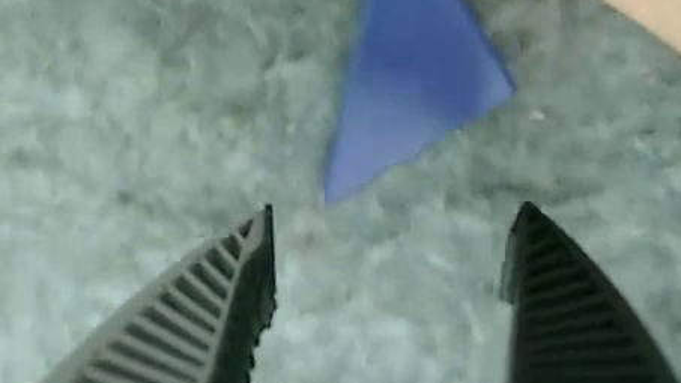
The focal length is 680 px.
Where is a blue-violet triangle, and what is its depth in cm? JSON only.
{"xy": [417, 68], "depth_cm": 14.1}
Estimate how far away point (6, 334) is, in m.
0.177
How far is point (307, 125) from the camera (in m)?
0.152
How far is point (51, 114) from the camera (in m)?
0.154
